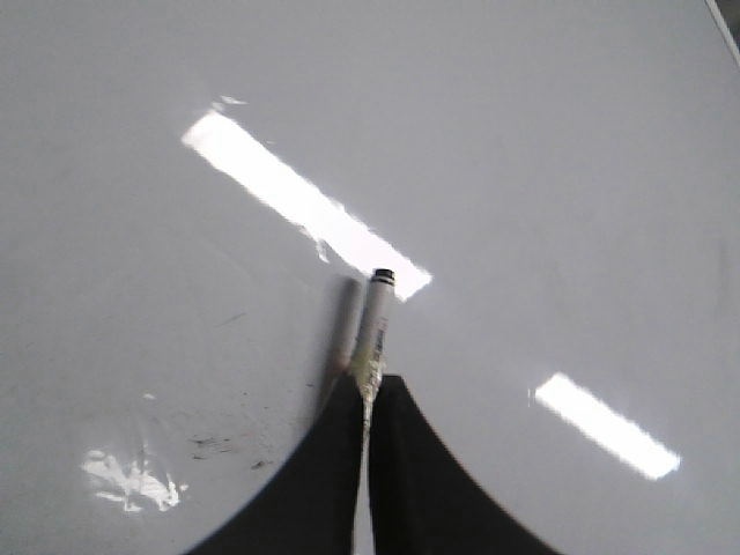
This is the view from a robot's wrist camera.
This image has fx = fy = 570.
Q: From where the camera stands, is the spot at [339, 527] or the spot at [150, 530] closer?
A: the spot at [339, 527]
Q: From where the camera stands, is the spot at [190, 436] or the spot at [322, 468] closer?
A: the spot at [322, 468]
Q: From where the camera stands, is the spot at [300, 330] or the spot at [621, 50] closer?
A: the spot at [300, 330]
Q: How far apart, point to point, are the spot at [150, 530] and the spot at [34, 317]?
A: 10.2 centimeters
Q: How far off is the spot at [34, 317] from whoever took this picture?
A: 22.7 centimeters
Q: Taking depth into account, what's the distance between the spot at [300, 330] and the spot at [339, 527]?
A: 23.7 centimeters
